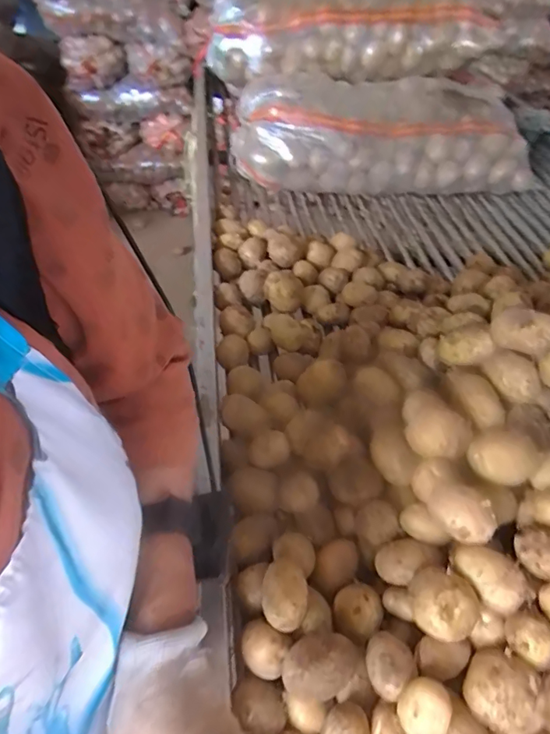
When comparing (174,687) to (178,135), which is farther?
(178,135)

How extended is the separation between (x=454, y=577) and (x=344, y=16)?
45.86 inches

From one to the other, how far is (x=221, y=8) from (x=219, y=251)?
682 mm

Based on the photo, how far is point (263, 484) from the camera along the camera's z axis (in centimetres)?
57.1

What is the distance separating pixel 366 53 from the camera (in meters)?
1.120

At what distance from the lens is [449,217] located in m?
1.132

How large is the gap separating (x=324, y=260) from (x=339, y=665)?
0.681 meters

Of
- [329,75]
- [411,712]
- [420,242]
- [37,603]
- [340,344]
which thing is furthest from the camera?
[329,75]

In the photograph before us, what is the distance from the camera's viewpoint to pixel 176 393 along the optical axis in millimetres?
376

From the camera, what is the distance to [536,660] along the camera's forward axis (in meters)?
0.388

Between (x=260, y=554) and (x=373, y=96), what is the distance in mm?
1135

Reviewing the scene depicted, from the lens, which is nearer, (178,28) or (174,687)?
(174,687)

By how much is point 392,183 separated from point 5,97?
99.5cm

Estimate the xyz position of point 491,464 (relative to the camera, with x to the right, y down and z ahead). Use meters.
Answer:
(0.219, 0.098, 0.480)

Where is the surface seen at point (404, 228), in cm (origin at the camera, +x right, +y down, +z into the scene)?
(29.9, -31.8, 109.2)

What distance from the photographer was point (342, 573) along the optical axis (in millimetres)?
499

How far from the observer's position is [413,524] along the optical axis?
0.484 m

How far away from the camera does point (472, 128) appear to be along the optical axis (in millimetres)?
1023

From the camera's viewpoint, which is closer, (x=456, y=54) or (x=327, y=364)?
(x=327, y=364)

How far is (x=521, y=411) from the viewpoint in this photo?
54.6 cm

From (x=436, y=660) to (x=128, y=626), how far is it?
0.278m

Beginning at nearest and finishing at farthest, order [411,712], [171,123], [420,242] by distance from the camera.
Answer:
[411,712] < [420,242] < [171,123]

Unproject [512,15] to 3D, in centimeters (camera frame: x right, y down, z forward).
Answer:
(96.6, -143.0, 193.2)
